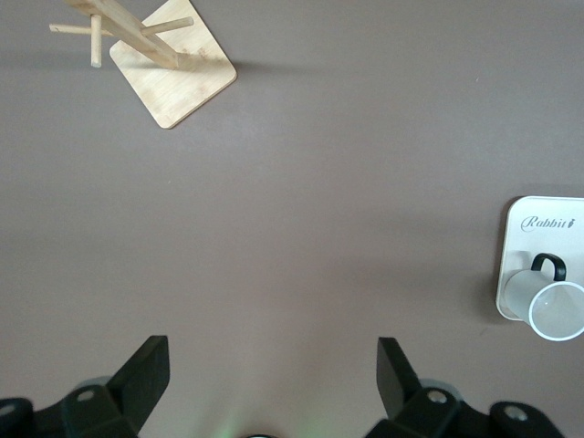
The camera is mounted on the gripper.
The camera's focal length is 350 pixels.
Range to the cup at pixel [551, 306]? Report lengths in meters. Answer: I'd say 0.605 m.
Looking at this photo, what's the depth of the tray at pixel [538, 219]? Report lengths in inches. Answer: The camera is 23.6 in from the tray at pixel [538, 219].
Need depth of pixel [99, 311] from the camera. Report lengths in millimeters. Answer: About 674 mm from the camera.
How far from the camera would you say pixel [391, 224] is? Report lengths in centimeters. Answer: 61.9 cm, roughly.
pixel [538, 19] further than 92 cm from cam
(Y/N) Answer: N
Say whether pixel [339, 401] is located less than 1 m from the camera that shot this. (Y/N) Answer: Y
